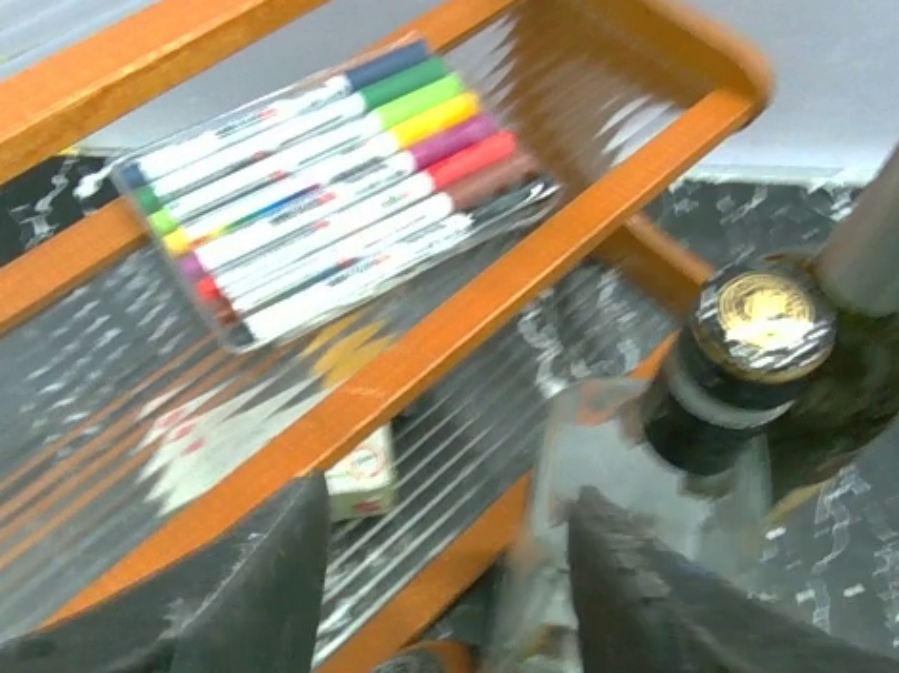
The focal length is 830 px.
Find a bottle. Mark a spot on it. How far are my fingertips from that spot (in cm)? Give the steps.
Where the fingertips would meet: pixel (441, 497), depth ≈ 14.9 cm
Bottle: pixel (651, 439), depth ≈ 20.6 cm
Forward = object depth − fingertip depth = 20.6 − 14.9 = 5.7 cm
Right of the fingertips ≈ 5.1 cm
Down from the fingertips ≈ -0.8 cm
Total distance = √(forward² + right² + down²) = √(5.7² + 5.1² + (-0.8)²) = 7.7 cm
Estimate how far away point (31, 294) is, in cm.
30.2
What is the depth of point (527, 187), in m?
0.330
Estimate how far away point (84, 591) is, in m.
0.254
